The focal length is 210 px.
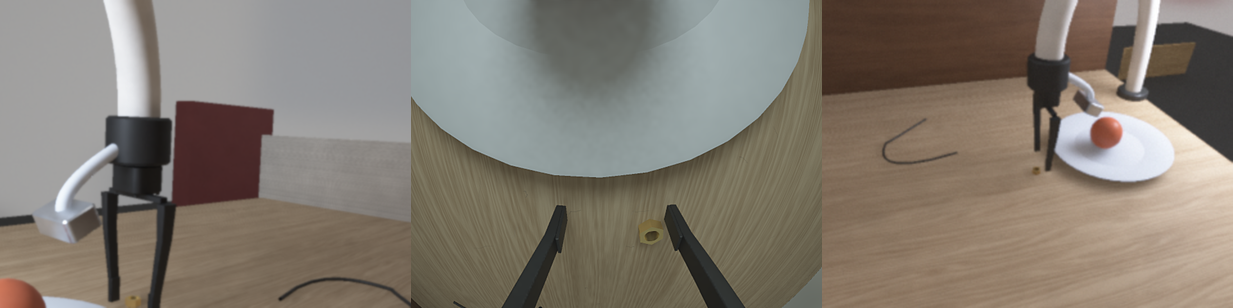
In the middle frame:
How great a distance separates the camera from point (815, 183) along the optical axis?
147mm

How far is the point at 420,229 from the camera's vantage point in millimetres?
137

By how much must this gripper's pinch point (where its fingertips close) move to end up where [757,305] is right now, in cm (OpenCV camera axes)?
(29.0, 25.9, 15.2)

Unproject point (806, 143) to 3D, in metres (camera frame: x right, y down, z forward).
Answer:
(0.159, -0.009, 0.126)

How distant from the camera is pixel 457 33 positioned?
2.87 inches

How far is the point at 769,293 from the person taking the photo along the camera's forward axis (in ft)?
0.84

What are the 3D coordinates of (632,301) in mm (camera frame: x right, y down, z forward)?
(21, 162, 194)

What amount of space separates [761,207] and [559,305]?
0.763ft

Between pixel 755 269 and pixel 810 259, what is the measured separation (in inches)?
7.12

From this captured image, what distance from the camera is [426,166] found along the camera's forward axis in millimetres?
110

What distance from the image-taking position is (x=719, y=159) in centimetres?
12.4

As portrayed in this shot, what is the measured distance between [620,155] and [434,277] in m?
0.32

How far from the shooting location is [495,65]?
8.3 centimetres

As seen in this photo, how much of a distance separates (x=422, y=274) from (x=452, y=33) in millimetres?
337

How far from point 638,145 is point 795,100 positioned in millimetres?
124

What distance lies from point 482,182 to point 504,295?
0.17 m

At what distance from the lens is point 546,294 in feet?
0.59

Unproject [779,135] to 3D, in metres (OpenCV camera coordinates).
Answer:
(0.118, -0.013, 0.121)

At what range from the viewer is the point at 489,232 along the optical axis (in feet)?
0.45
